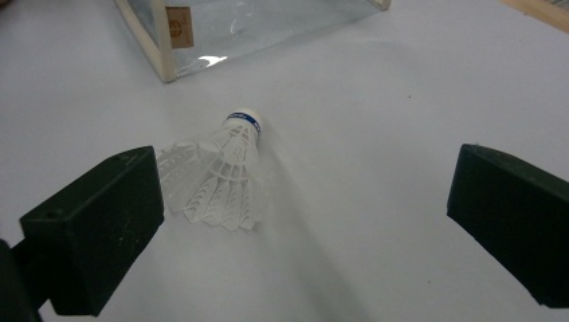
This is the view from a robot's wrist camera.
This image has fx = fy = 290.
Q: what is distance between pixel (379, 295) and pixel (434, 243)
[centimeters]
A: It's about 4.8 centimeters.
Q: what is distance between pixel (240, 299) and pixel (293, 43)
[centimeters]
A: It's about 22.7 centimeters.
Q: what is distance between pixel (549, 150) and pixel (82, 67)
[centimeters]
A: It's about 38.2 centimeters.
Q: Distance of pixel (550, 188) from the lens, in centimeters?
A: Estimated at 6.3 centimeters.
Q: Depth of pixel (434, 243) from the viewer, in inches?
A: Estimated at 6.8 inches.
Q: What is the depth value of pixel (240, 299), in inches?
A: Roughly 6.0 inches.
